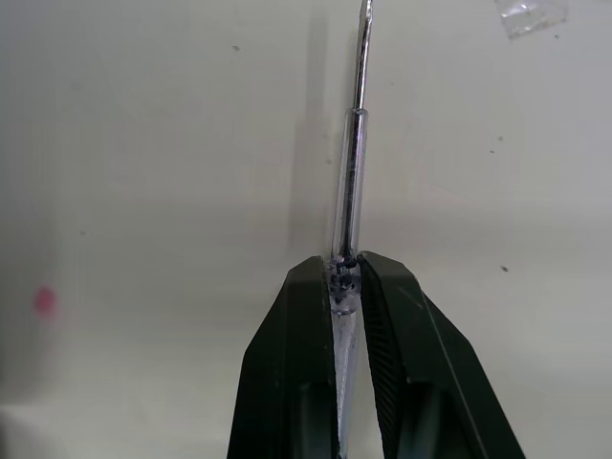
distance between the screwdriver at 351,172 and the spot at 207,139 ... 3.9 centimetres
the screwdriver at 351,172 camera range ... 9.9 centimetres
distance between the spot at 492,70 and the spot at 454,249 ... 4.7 centimetres
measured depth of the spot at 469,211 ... 9.9 centimetres
